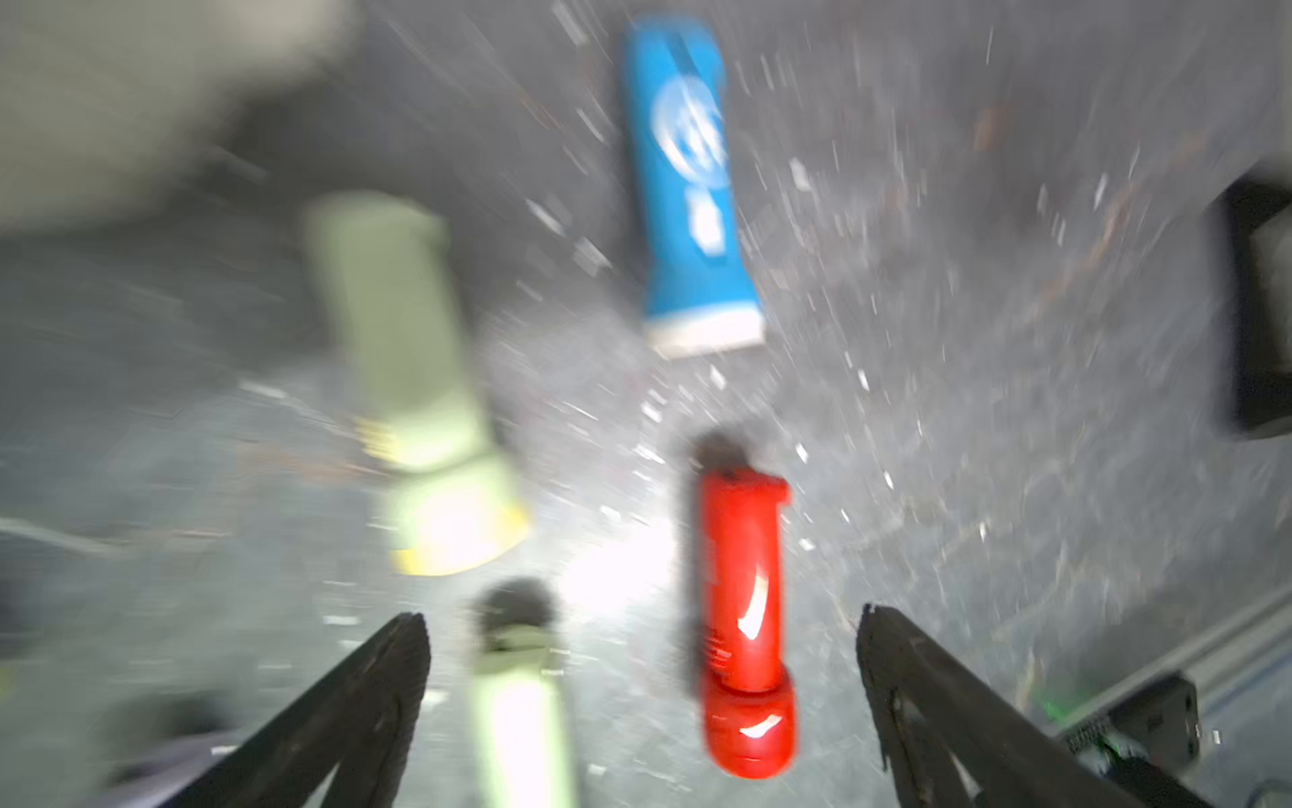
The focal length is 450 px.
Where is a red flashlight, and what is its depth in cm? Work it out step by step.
Location: (747, 691)
Endpoints: (707, 624), (781, 622)
Apparent size = sqrt((781 - 707)^2 + (624 - 622)^2) = 74 px
Physical size ≈ 3.3 cm
Depth = focal length * physical size / apparent size = 450 * 3.3 / 74 = 20.1 cm
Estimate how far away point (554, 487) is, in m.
0.211
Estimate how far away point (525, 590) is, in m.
0.212
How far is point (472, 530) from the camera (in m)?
0.166
